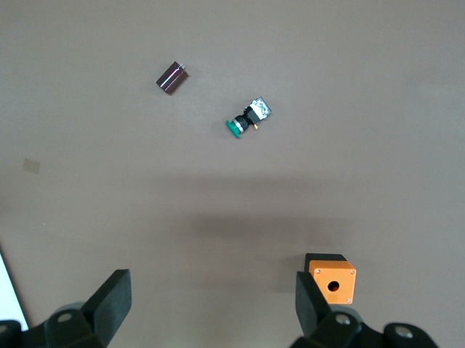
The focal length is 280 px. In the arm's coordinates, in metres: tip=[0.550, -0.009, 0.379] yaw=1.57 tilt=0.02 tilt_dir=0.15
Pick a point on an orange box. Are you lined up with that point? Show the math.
Orange box: pixel (333, 275)
Where the gripper would land: (226, 179)
Gap right in the picture ≈ 0.194 m
Gap up in the picture ≈ -0.172 m
Picture right, in the arm's axes = (cos(yaw), sin(yaw)) = (cos(1.57), sin(1.57)) = (0.001, 1.000)
Picture up, in the arm's axes = (-sin(yaw), cos(yaw)) = (-1.000, 0.001)
Move = gap right × picture right + gap up × picture up = 0.194 × (0.001, 1.000) + (-0.172) × (-1.000, 0.001) = (0.172, 0.194) m
New position = tip + move = (0.550, -0.009) + (0.172, 0.194) = (0.722, 0.185) m
Distance to move = √(0.172² + 0.194²) = 0.259 m
Lined up (within 0.02 m)? 0.259 ≥ 0.02, so no
